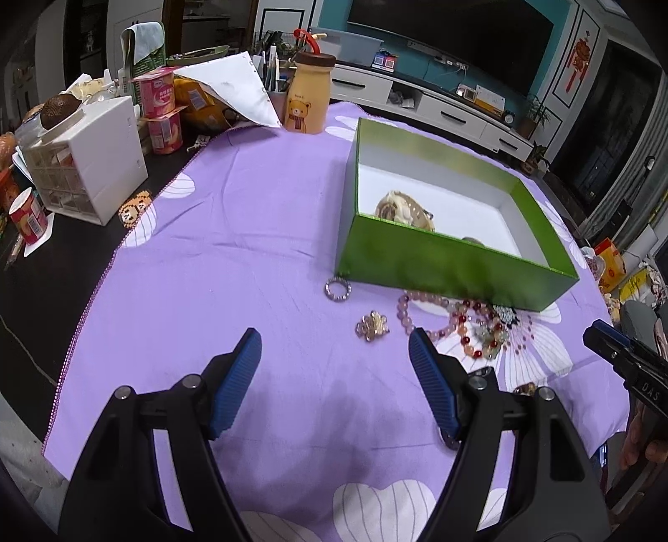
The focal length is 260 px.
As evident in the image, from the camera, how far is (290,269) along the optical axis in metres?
0.22

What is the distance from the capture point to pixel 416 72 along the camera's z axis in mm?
1594

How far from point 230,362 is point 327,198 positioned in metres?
0.23

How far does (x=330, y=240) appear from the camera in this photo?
0.25 meters

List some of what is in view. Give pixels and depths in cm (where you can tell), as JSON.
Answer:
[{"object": "small ring", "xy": [337, 289]}, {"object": "gold watch", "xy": [402, 209], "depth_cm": 23.6}, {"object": "white drawer box", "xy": [87, 159]}, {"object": "gold brooch", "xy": [370, 325], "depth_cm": 19.7}, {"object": "bear bottle", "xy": [307, 95], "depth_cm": 33.6}, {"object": "green box", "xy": [451, 257], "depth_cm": 18.9}]

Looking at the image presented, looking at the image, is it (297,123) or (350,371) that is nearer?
(350,371)

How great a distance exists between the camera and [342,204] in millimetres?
275

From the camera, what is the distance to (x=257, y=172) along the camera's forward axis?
294 millimetres

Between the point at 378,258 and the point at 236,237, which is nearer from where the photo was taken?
the point at 378,258

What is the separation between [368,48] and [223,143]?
1647 millimetres

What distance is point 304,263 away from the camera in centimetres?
22.5

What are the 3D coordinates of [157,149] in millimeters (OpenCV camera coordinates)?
(-264, -172, 287)

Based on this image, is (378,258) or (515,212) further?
(515,212)

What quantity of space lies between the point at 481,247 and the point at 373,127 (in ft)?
0.71

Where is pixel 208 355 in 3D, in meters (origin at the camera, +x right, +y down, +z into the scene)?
(-0.089, 0.065, 0.159)

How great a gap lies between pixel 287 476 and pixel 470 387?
0.435 feet

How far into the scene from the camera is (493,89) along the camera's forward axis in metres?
1.53

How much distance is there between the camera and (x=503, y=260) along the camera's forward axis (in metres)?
0.18
